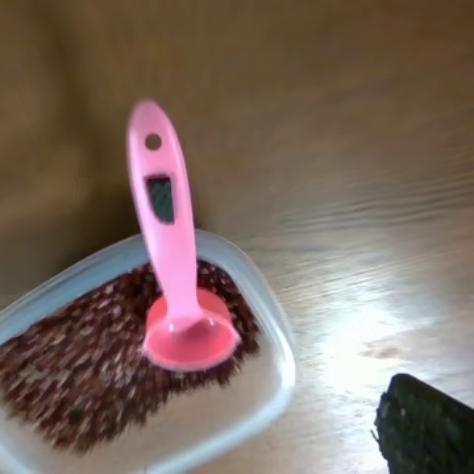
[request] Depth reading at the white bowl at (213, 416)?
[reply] 22.9 centimetres
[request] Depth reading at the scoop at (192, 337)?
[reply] 21.7 centimetres
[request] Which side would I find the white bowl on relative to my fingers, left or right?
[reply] right
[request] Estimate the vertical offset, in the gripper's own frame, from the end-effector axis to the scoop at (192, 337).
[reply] 6.6 centimetres down
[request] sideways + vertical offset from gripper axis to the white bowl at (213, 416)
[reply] 1.7 centimetres right, 11.2 centimetres down
